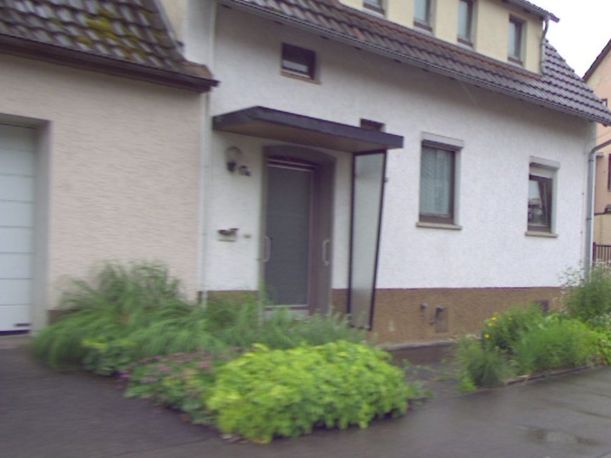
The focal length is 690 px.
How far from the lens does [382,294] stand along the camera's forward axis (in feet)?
33.5

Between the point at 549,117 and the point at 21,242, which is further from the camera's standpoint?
the point at 549,117

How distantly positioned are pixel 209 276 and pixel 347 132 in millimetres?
2378

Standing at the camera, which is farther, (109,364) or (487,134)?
(487,134)

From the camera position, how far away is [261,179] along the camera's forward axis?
8.92 metres

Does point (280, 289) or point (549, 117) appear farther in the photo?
point (549, 117)

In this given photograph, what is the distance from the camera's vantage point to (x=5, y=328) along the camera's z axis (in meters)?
7.56

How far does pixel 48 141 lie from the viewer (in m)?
7.40

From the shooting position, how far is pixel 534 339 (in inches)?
317

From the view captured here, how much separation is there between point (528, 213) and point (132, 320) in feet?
27.4

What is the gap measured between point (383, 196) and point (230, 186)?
2637 mm

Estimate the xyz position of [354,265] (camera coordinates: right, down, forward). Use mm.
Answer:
(701, 505, 9776)

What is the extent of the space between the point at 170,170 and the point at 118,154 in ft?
2.00

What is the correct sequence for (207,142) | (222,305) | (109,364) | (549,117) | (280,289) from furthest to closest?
(549,117) → (280,289) → (207,142) → (222,305) → (109,364)

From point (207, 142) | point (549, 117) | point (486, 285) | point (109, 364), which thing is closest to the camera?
point (109, 364)

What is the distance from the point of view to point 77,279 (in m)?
7.50

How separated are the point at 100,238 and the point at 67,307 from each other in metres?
0.79

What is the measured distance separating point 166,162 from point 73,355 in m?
2.51

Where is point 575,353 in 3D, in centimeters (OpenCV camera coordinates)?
(342, 150, 837)

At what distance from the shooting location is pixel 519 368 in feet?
25.9

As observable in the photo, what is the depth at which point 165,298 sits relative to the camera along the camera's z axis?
7635mm

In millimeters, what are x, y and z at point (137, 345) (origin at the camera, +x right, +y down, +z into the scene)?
(-1487, 1009, 6288)

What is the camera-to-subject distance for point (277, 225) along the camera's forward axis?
9296mm
